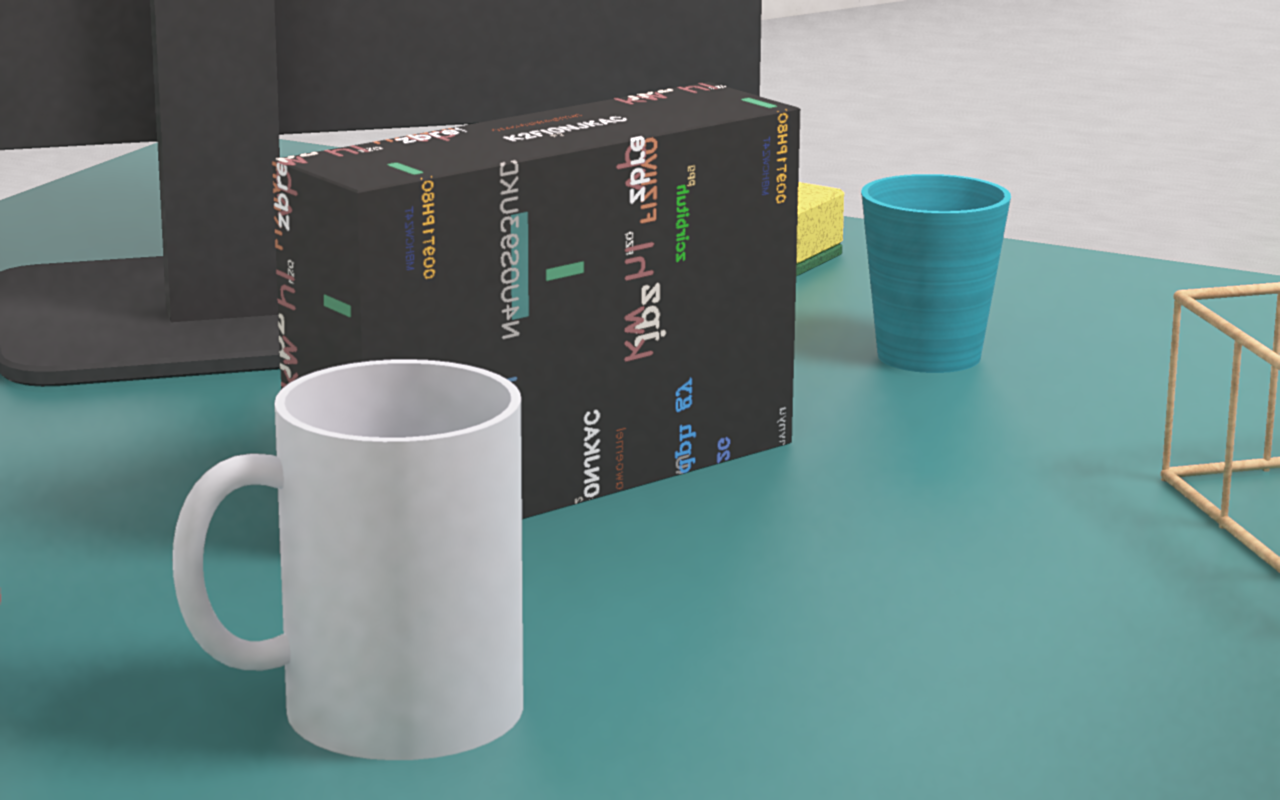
* **camera range to the monitor at column 263, row 90:** 4.3 feet
* **farthest of the box at column 567, row 276 and the cup at column 933, row 267:** the cup
* **camera range to the mug at column 384, row 558:** 3.0 feet
* **the spot at column 258, row 305 range from camera:** 4.4 feet
* **estimated depth of the spot at column 1096, row 626:** 3.4 feet
